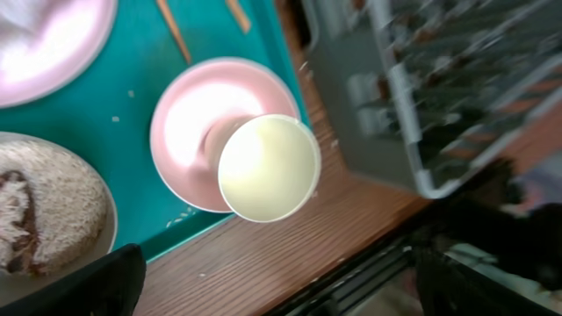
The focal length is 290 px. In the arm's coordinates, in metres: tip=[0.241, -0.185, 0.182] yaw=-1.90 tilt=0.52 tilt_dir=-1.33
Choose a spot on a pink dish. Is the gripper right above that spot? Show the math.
Pink dish: at (38, 71)
Going straight down, the gripper lands at: (196, 166)
Gap right in the picture: about -0.100 m
Gap up in the picture: about 0.072 m
Picture right, in the arm's axes = (cos(yaw), sin(yaw)) = (cos(-1.90), sin(-1.90)) = (-0.323, -0.946)
Picture up, in the arm's axes = (-sin(yaw), cos(yaw)) = (0.946, -0.323)
Move = gap right * picture right + gap up * picture up = -0.100 * (-0.323, -0.946) + 0.072 * (0.946, -0.323) = (0.100, 0.071) m
Goal = tip + move = (0.241, -0.185) + (0.100, 0.071) = (0.341, -0.114) m
Length of the move = sqrt(0.100^2 + 0.071^2) = 0.123 m
Lined up (within 0.02 m)? 0.123 >= 0.02, so no
